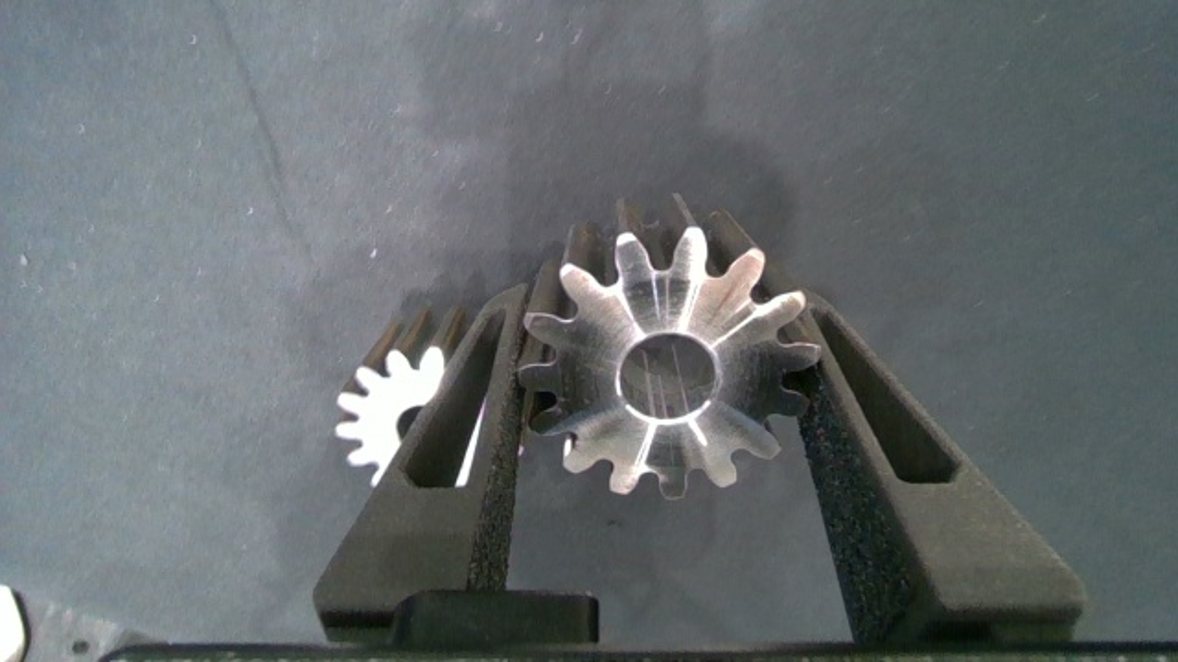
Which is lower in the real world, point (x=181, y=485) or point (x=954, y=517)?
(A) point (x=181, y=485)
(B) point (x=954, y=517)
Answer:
A
